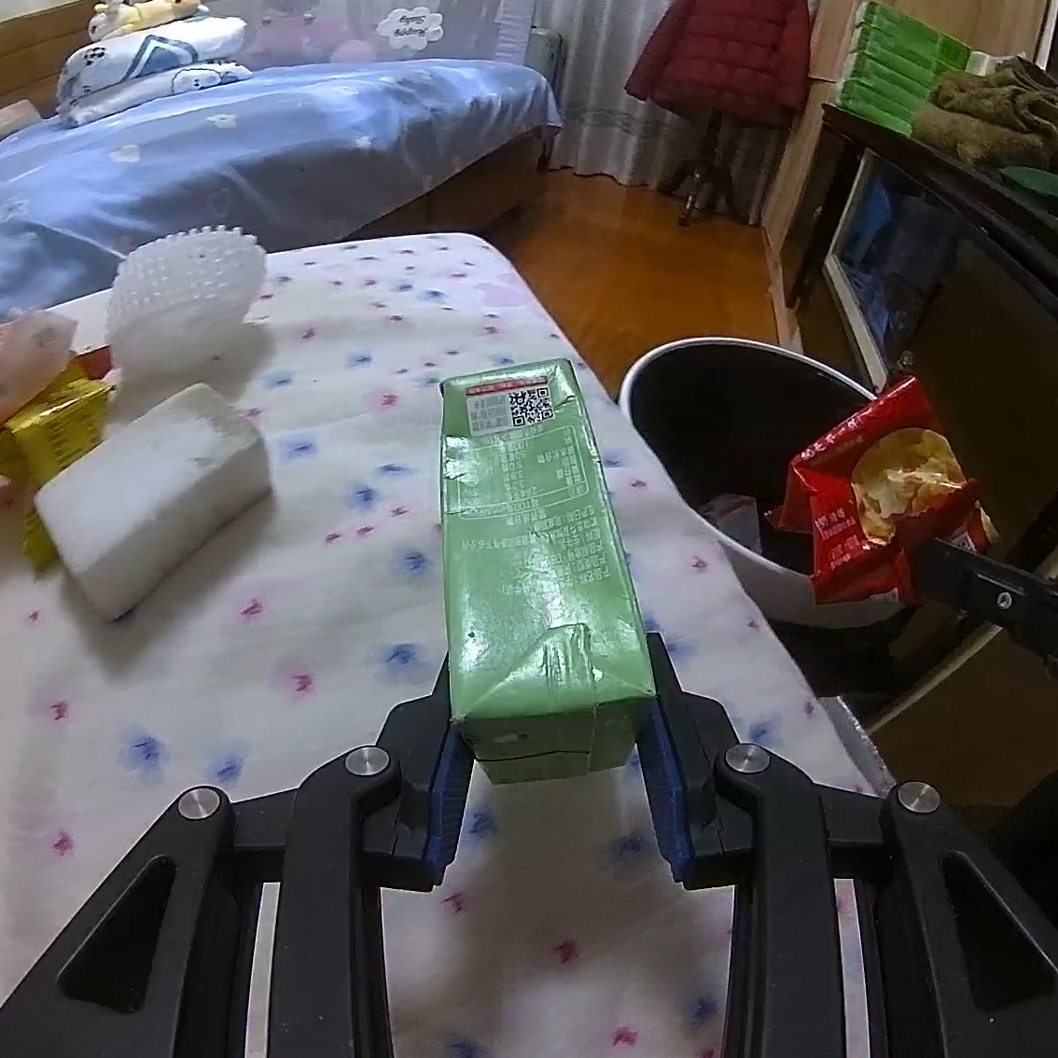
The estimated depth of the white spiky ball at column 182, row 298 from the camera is eight inches.
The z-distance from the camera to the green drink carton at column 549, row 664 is four inches.
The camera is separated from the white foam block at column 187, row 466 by six inches.
